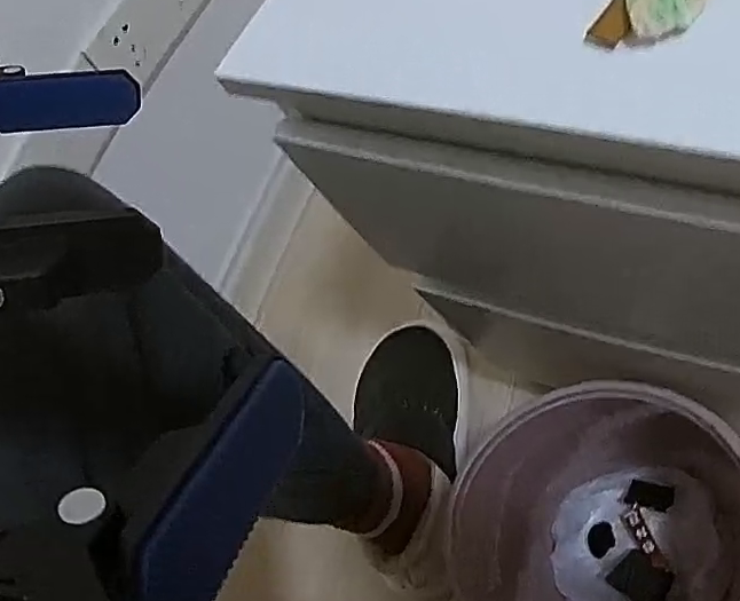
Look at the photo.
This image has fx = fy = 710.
The camera is separated from the spot at (223, 287) by 0.866 m.
The spot at (675, 329) lies at roughly 0.338 m from the camera.
In the real scene, the spot at (378, 489) and the spot at (493, 417) are separated by 0.195 m, point to point.
The straight-line distance between the spot at (331, 591) and the spot at (37, 254) is 0.647 m.
The distance from the camera to the spot at (621, 281) comes out to 0.309 m.
